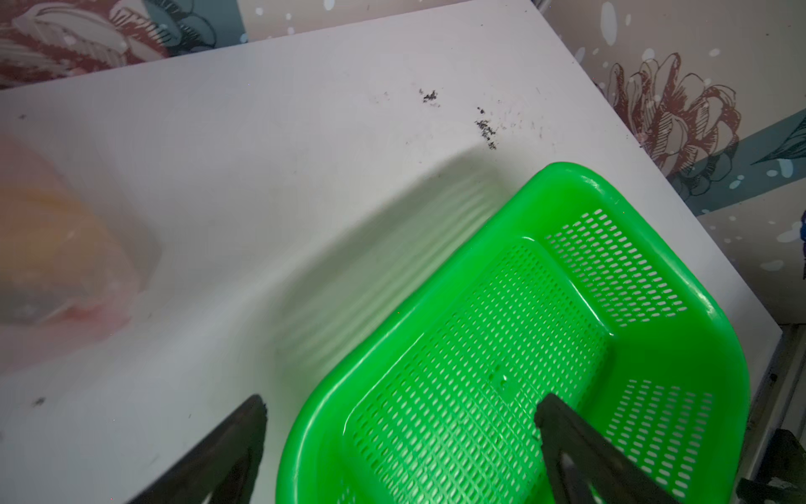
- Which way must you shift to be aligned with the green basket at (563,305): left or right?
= right
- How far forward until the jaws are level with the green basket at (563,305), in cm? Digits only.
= 21.1
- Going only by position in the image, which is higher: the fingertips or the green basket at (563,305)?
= the green basket at (563,305)
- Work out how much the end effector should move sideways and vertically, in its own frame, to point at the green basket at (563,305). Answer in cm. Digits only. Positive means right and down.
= 19.9, 12.5
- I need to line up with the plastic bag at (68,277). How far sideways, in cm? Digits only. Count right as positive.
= -21.4
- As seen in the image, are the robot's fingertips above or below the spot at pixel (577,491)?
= above
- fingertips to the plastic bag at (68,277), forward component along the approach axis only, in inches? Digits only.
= 3.8
